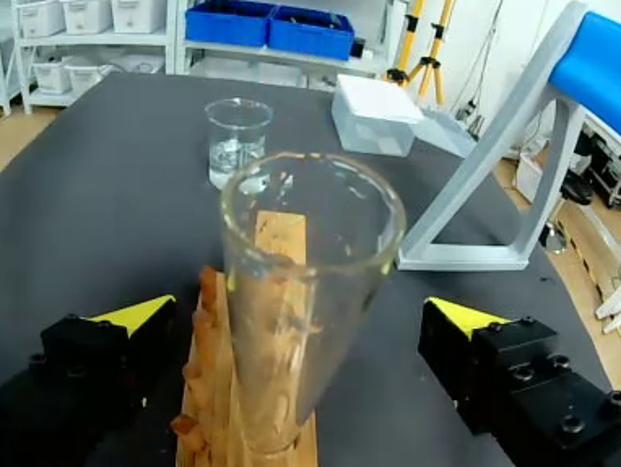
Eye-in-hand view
What is the distance between the camera and pixel (117, 103)? Answer in a sentence.
Answer: The range from the camera to pixel (117, 103) is 45.2 cm.
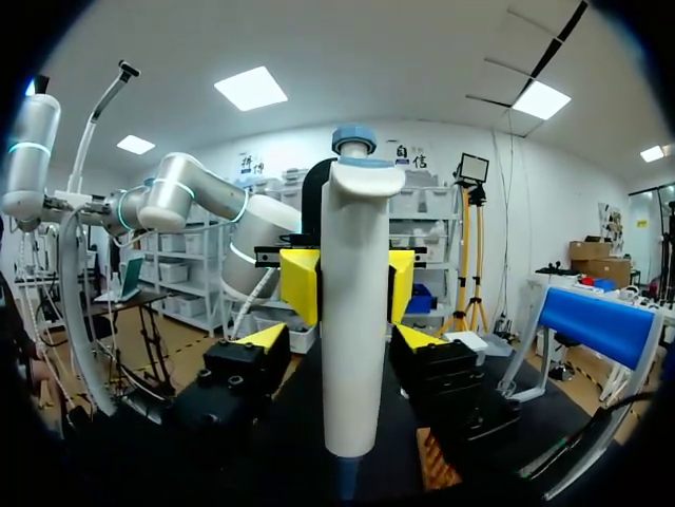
What is the distance between the camera and pixel (447, 203)? Answer in a sentence.
Answer: The range from the camera to pixel (447, 203) is 173.8 cm.
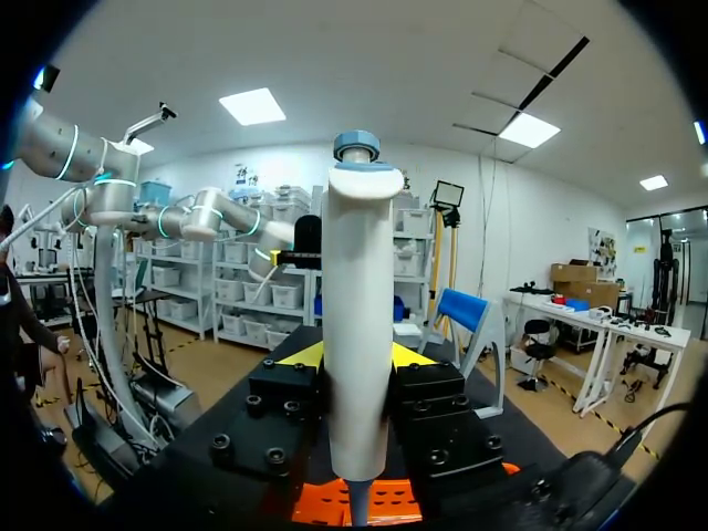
What is the distance between the camera and pixel (319, 306)? Answer in a sentence.
Answer: The range from the camera to pixel (319, 306) is 217.3 cm.
